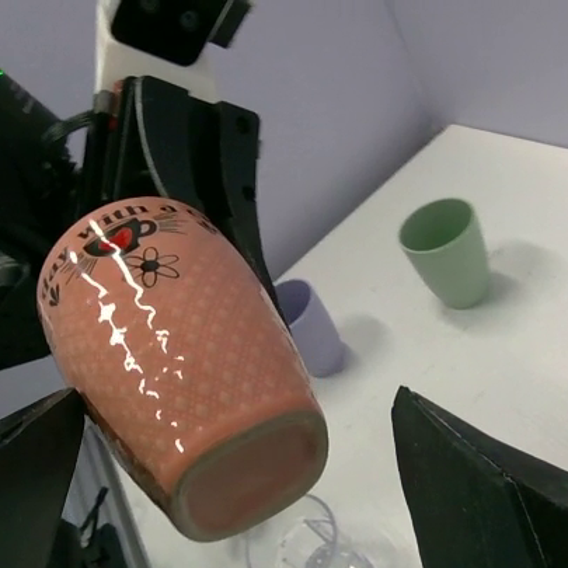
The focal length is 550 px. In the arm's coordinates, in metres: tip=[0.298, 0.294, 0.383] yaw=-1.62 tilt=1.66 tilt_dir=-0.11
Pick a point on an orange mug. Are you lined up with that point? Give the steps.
Orange mug: pixel (161, 323)
Where the gripper would land if lowered straight down: (235, 401)
Error right in the picture ≈ -0.003 m
Error up in the picture ≈ 0.007 m
Picture right, in the arm's axes = (cos(yaw), sin(yaw)) = (cos(-1.62), sin(-1.62)) = (-0.049, -0.999)
Picture up, in the arm's axes = (-sin(yaw), cos(yaw)) = (0.999, -0.049)
Move = error right * picture right + error up * picture up = -0.003 * (-0.049, -0.999) + 0.007 * (0.999, -0.049) = (0.007, 0.003) m
Goal = tip + move = (0.298, 0.294) + (0.007, 0.003) = (0.305, 0.297) m
Distance to move = sqrt(0.007^2 + 0.003^2) = 0.008 m
Lined up (within 0.02 m)? 0.008 < 0.02, so yes
